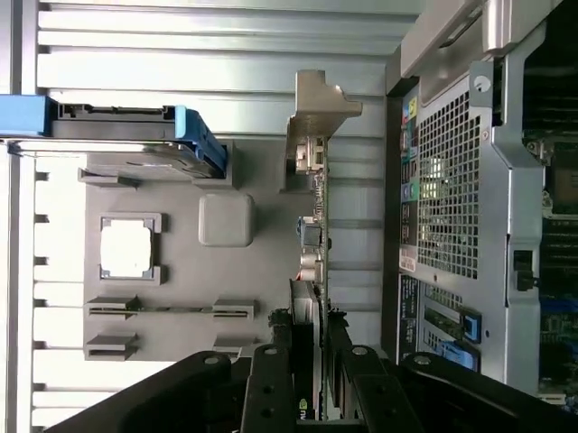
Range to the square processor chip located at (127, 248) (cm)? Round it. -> 31 cm
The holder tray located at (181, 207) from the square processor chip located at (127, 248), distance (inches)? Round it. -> 2 in
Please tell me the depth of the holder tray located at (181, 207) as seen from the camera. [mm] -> 324 mm
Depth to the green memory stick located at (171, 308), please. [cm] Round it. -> 32 cm
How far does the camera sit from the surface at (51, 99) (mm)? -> 175 mm
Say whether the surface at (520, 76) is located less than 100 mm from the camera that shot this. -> no
